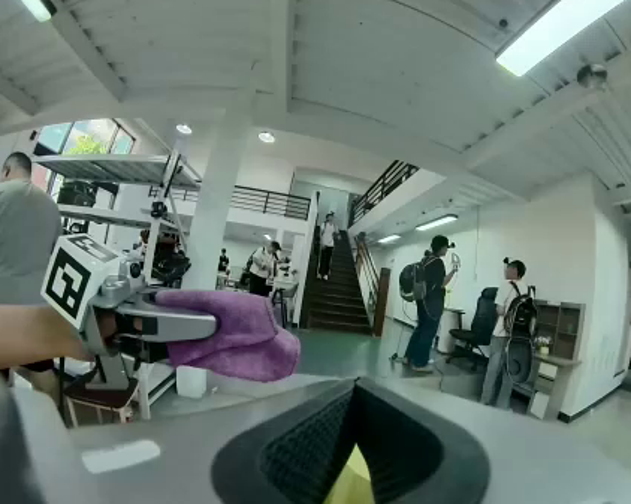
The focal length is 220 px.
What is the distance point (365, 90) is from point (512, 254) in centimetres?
280.4

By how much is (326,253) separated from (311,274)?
1.068 m

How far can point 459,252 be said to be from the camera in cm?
355.4

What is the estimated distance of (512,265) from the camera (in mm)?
1819

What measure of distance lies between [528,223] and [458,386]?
233.5cm

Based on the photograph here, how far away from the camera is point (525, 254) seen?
7.113ft

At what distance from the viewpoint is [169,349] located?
0.723 feet

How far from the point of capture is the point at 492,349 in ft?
5.840

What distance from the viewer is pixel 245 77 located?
5.895 ft

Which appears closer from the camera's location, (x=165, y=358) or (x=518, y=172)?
(x=165, y=358)

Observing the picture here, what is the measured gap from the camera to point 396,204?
3792 millimetres

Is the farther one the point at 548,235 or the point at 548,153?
the point at 548,235

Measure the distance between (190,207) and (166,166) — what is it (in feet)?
20.964

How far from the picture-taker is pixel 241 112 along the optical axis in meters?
1.987

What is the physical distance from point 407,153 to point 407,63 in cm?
94.3

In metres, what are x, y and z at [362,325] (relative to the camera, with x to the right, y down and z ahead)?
(0.845, 1.357, 3.955)

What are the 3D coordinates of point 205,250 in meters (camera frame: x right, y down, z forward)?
(-0.923, -0.019, 1.861)

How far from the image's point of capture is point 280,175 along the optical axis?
7.189m

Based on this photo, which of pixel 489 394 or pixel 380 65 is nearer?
pixel 380 65

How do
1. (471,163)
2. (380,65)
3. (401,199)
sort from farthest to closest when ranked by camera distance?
1. (401,199)
2. (471,163)
3. (380,65)

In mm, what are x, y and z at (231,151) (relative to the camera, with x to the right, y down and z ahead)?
(-776, -896, 1958)

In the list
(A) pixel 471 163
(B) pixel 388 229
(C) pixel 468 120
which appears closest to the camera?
(C) pixel 468 120

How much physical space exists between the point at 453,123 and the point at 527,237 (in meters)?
1.854
